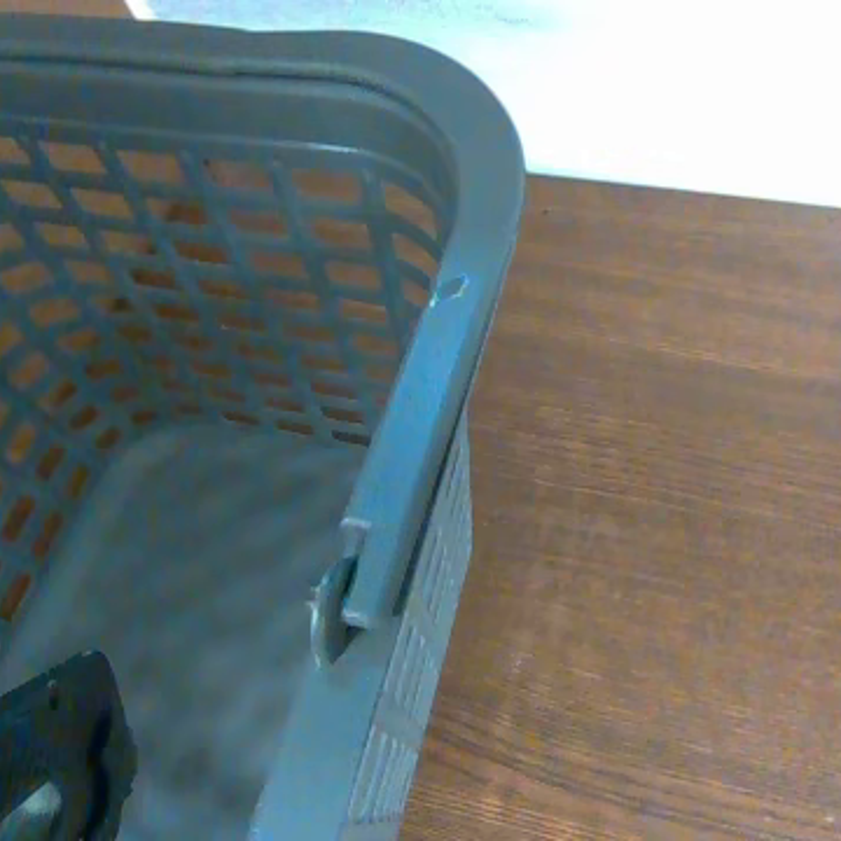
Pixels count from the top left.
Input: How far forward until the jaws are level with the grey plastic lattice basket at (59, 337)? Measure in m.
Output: 0.294 m
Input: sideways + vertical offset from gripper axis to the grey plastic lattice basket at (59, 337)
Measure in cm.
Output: left 22.6 cm, down 5.9 cm
